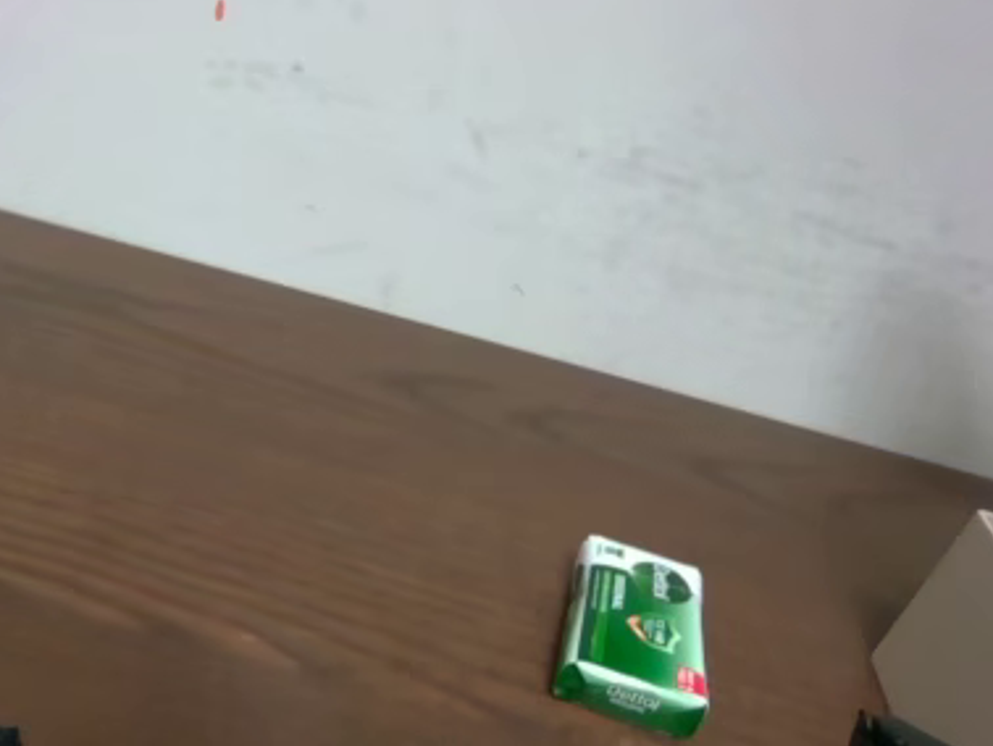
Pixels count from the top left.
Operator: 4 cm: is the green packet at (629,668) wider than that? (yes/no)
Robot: Yes
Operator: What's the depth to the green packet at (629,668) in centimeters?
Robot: About 32.9 cm
